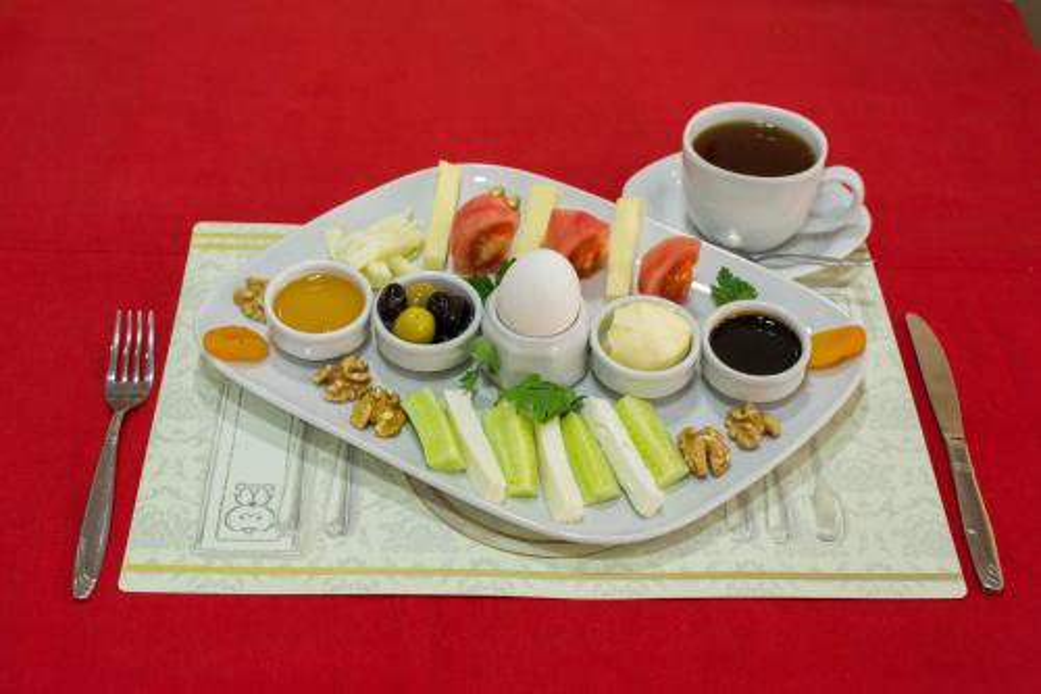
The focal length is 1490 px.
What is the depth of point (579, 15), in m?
1.090
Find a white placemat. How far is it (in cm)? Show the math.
Position in the image: (450, 561)
Edge pixels: (144, 480), (944, 517)
Size in the image = √((944 − 144)² + (517 − 480)²) = 801 px
Physical size ≈ 40.1 cm
Depth = focal length × physical size ÷ size in the image = 1490 × 40.1 ÷ 801 = 74.6 cm
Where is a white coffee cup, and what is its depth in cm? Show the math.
Position in the image: (763, 194)
Edge pixels: (683, 169), (862, 203)
Size in the image = √((862 − 683)² + (203 − 169)²) = 182 px
Physical size ≈ 10.6 cm
Depth = focal length × physical size ÷ size in the image = 1490 × 10.6 ÷ 182 = 86.8 cm
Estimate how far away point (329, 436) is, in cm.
78.3
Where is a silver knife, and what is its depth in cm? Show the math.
Position in the image: (956, 453)
Edge pixels: (917, 315), (996, 592)
Size in the image = √((996 − 917)² + (592 − 315)²) = 288 px
Physical size ≈ 15.2 cm
Depth = focal length × physical size ÷ size in the image = 1490 × 15.2 ÷ 288 = 78.6 cm
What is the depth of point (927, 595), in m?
0.726
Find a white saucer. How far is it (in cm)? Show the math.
Position in the image: (675, 215)
Edge pixels: (625, 184), (862, 242)
Size in the image = √((862 − 625)² + (242 − 184)²) = 244 px
Physical size ≈ 15.1 cm
Depth = focal length × physical size ÷ size in the image = 1490 × 15.1 ÷ 244 = 92.2 cm
